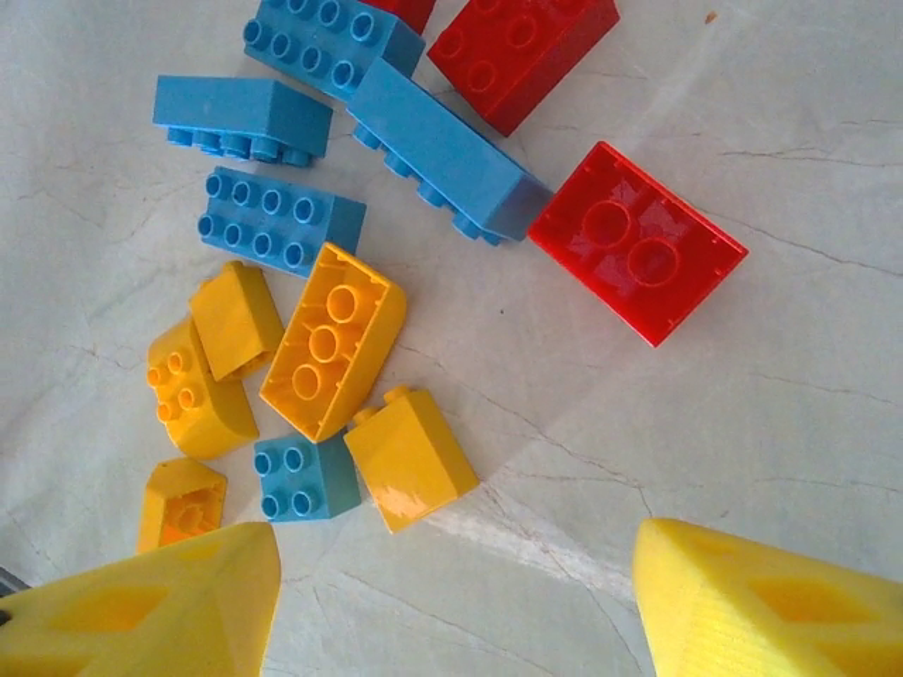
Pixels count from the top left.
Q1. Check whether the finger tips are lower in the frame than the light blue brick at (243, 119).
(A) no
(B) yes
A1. B

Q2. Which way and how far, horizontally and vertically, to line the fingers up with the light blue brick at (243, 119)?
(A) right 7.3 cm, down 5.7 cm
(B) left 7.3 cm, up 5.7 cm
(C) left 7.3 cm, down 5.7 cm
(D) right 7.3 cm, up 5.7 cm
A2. B

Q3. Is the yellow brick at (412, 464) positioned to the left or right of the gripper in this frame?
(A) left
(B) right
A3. A

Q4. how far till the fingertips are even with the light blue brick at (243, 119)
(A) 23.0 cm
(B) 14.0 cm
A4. B

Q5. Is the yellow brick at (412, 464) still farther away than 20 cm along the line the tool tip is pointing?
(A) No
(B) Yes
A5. A

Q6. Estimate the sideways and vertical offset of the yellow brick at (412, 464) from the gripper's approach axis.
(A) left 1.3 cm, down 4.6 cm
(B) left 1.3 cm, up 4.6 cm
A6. A

